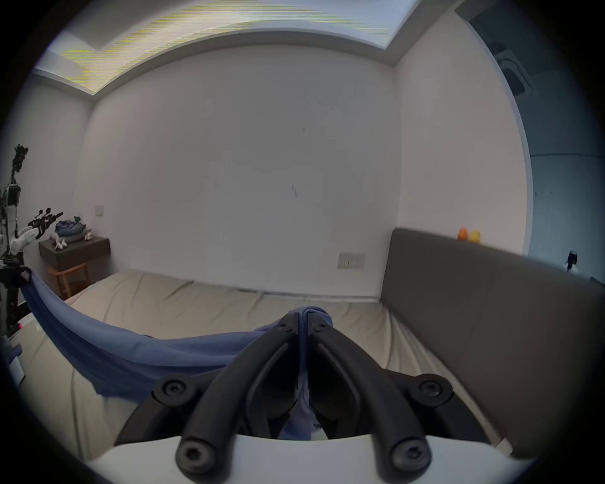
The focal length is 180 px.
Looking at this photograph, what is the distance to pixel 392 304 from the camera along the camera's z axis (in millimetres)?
943

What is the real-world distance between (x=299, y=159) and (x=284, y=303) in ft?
2.756

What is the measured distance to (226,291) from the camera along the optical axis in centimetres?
102.6

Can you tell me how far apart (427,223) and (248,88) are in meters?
1.360

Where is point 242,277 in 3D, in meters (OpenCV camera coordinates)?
(-0.377, 0.222, 1.075)

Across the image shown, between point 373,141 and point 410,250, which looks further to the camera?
point 373,141

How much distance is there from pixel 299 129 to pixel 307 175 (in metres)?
0.300

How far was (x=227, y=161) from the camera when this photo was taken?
3.101ft

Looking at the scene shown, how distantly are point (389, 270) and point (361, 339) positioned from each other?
501mm

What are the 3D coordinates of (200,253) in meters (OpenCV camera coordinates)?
(-0.652, 0.072, 1.031)

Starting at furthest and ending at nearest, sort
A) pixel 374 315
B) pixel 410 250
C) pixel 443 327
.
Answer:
1. pixel 374 315
2. pixel 410 250
3. pixel 443 327

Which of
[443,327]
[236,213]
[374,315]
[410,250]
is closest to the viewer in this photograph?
[443,327]

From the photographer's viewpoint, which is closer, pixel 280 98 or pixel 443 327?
pixel 443 327

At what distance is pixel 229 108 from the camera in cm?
87.8

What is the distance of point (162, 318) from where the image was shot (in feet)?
2.063

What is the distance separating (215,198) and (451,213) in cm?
125.2

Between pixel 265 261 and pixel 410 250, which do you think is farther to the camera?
pixel 265 261

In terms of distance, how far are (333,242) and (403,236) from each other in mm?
418

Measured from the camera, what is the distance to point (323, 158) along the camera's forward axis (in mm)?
981

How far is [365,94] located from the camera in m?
0.909

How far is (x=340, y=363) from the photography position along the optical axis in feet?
0.203

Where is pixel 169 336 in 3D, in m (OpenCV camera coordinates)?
(-0.550, 0.388, 0.541)

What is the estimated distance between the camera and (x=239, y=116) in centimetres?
89.6
